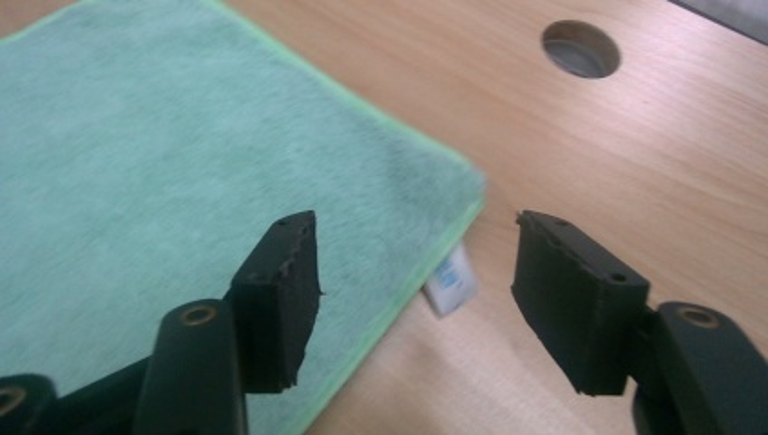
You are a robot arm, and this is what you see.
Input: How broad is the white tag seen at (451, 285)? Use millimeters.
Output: Roughly 24 mm.
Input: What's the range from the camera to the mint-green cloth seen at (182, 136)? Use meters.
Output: Roughly 0.189 m.
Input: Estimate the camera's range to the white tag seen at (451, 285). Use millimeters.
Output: Roughly 169 mm.
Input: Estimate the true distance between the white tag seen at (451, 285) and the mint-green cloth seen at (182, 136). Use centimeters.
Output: Roughly 14.5 cm.
